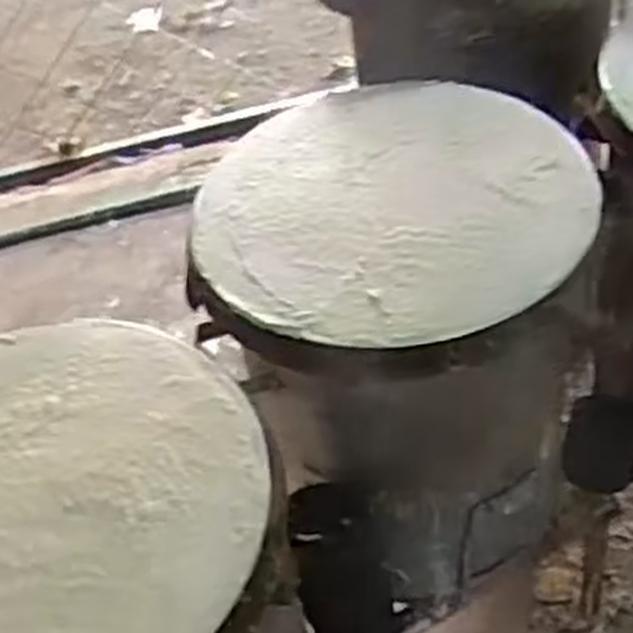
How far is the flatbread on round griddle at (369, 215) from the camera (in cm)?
97.0
